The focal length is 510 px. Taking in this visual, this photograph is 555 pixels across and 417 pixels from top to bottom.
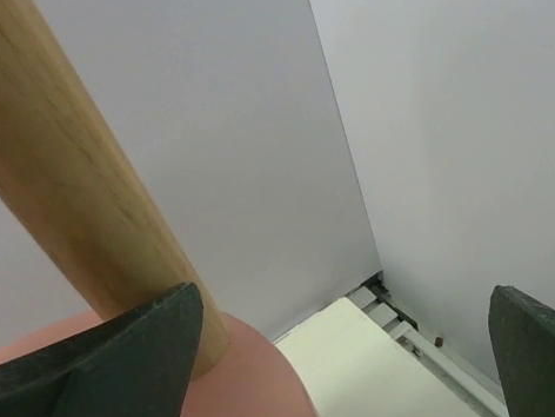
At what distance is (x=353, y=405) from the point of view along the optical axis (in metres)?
0.35

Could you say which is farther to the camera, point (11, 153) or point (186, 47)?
point (186, 47)

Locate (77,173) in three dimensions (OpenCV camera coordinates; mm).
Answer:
(-41, -7, 114)

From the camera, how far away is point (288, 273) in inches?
16.39

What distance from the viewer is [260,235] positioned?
39.0 centimetres

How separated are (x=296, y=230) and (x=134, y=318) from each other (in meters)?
0.29

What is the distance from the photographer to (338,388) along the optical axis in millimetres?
365

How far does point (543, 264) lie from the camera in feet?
0.86

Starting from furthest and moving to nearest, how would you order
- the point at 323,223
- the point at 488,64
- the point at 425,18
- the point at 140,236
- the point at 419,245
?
1. the point at 323,223
2. the point at 419,245
3. the point at 425,18
4. the point at 488,64
5. the point at 140,236

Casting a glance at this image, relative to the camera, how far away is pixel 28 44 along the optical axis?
0.344 feet

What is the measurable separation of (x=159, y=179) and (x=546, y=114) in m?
0.23

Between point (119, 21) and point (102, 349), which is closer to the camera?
point (102, 349)

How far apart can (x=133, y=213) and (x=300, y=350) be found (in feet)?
1.00

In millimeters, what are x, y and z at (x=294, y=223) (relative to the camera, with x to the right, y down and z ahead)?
(15, 12, 400)

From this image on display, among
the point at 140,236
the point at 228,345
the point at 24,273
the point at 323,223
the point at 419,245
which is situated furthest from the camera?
the point at 323,223

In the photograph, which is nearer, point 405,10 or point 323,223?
point 405,10

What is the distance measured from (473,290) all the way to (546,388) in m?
0.25

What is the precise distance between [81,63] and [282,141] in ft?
0.44

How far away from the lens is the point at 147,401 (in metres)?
0.11

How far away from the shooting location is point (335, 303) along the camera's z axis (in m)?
0.43

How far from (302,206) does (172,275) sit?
0.871 ft

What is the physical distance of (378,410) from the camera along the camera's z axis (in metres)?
0.34

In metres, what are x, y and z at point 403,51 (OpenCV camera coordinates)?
(0.070, -0.087, 0.279)
